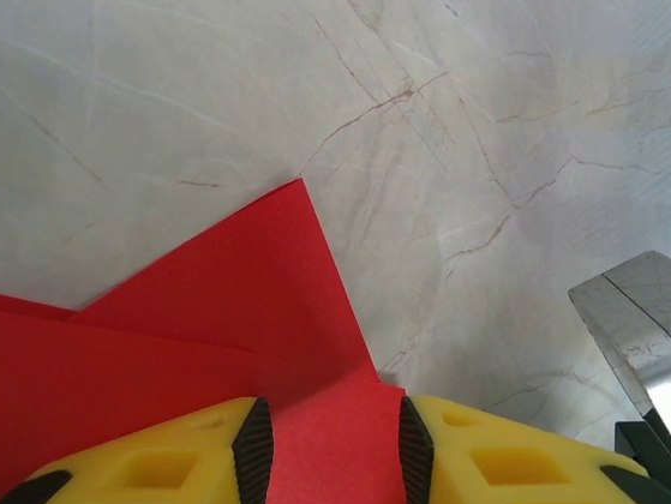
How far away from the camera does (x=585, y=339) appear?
0.194m

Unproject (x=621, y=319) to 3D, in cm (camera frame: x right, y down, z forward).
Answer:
(6.6, 1.6, 11.0)

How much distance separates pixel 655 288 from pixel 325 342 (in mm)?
78

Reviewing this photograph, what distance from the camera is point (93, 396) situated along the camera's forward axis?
0.238 ft

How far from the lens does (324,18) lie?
0.087 meters

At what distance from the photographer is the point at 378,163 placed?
0.336ft

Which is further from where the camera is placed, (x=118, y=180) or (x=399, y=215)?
(x=399, y=215)

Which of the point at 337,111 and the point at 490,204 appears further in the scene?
the point at 490,204

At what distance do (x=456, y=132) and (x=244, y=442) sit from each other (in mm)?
86

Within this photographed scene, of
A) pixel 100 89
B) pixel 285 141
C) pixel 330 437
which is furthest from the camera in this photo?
pixel 330 437

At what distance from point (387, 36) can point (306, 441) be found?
88 millimetres

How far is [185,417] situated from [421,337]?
66 millimetres

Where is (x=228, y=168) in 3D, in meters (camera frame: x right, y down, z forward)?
(-0.018, -0.014, 0.080)

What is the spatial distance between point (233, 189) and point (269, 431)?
5.0cm

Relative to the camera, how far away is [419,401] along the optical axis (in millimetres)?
85

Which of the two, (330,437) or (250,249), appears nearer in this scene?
(250,249)

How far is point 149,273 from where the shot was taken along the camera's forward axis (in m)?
0.075

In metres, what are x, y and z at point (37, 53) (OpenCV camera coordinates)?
(-0.039, -0.026, 0.060)

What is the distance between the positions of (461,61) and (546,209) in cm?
6.4

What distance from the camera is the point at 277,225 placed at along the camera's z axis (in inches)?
3.45

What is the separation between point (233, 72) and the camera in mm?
77

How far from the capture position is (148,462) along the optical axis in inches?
2.76

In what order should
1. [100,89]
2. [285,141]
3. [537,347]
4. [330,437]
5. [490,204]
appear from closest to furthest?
1. [100,89]
2. [285,141]
3. [330,437]
4. [490,204]
5. [537,347]
